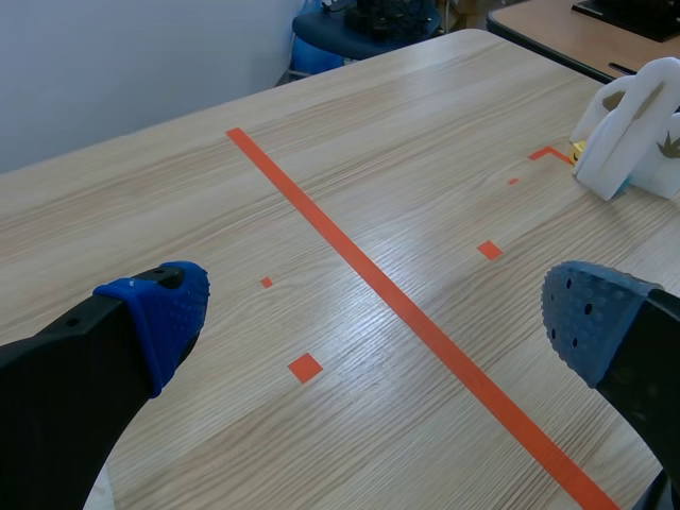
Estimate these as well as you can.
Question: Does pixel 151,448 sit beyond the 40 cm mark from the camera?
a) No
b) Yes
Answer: a)

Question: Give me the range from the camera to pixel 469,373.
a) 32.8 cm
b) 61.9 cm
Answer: a)

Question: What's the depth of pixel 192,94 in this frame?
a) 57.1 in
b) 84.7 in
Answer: a)

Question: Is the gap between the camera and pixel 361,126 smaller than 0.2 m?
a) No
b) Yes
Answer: a)

